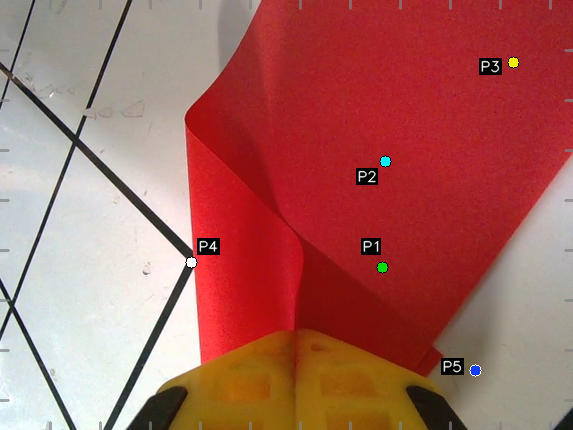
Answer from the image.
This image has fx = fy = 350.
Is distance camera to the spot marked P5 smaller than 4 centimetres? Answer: No.
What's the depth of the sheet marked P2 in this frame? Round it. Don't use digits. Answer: Nine centimetres.
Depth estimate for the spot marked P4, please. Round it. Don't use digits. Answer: Twelve centimetres.
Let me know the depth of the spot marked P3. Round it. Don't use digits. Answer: Seven centimetres.
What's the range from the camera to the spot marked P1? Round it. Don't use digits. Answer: Nine centimetres.
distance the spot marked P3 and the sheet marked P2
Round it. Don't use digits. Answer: Three centimetres.
